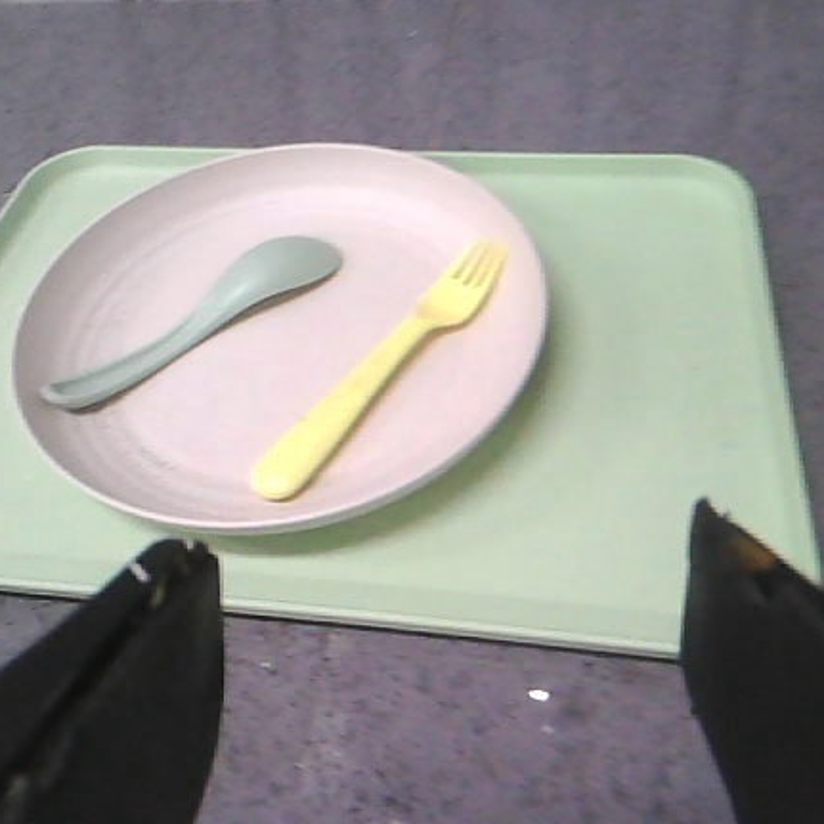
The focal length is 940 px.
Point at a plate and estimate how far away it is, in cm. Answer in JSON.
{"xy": [167, 452], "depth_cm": 38.4}
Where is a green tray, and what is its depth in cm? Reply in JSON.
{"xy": [549, 538], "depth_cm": 34.2}
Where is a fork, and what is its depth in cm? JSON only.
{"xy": [459, 293], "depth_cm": 42.3}
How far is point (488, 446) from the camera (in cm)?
37.4
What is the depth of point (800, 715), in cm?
8.4
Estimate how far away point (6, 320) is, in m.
0.45
